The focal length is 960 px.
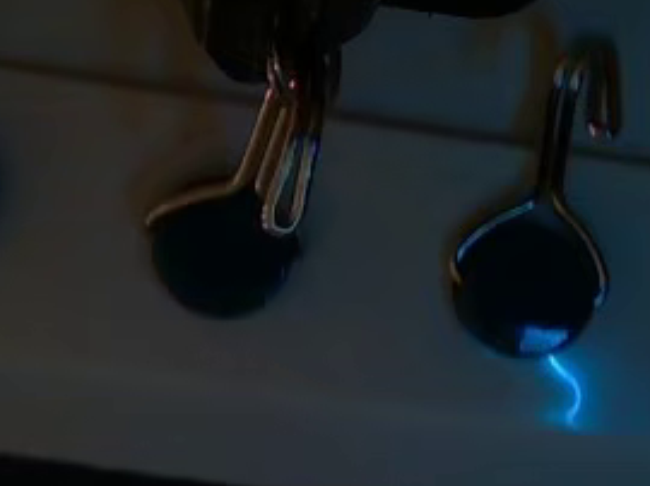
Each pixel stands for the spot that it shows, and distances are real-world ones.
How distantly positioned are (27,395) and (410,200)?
60 millimetres

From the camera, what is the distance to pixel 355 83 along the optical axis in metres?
0.129

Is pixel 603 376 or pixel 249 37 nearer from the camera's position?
pixel 249 37

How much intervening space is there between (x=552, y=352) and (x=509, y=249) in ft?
0.055

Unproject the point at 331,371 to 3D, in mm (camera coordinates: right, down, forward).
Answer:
(0, 18, 138)

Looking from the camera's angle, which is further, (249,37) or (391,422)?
(391,422)

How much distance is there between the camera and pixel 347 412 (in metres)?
0.140

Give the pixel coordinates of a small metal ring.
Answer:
[290,157]

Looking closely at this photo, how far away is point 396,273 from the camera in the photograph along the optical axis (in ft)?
0.447

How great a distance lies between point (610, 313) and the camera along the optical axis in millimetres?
143

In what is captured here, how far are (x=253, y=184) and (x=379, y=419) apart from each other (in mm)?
40

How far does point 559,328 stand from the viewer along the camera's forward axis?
140 mm

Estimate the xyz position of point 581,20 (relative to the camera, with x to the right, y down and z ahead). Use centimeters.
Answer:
(3.4, -3.0, 13.3)

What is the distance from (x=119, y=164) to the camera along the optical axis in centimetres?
12.6

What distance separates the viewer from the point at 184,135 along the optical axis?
12.6cm

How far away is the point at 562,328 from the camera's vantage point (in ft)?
0.459

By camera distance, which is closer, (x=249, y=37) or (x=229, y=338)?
(x=249, y=37)

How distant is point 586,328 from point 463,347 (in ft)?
0.058
